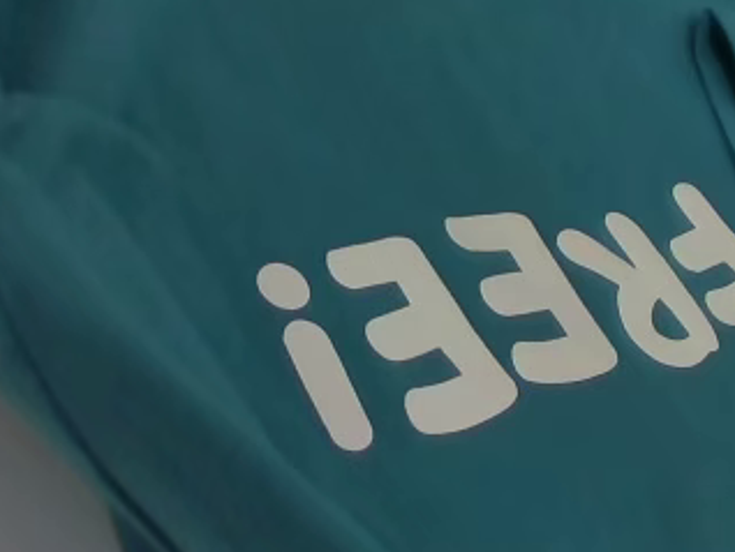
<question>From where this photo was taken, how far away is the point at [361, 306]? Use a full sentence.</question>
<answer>From the lens, the point at [361, 306] is about 33.4 centimetres away.</answer>
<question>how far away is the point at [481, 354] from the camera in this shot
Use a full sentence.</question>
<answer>The depth of the point at [481, 354] is 34.2 centimetres.</answer>
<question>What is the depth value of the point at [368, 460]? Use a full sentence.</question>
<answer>The camera's distance to the point at [368, 460] comes out to 30.6 centimetres.</answer>
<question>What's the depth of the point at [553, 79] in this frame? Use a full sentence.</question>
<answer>The point at [553, 79] appears at a camera distance of 42.4 centimetres.</answer>
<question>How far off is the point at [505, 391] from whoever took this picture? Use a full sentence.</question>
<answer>The point at [505, 391] has a depth from the camera of 33.8 centimetres.</answer>
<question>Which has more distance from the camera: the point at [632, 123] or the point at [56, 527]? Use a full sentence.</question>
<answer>Of the two, the point at [56, 527] and the point at [632, 123], the farther is the point at [632, 123].</answer>
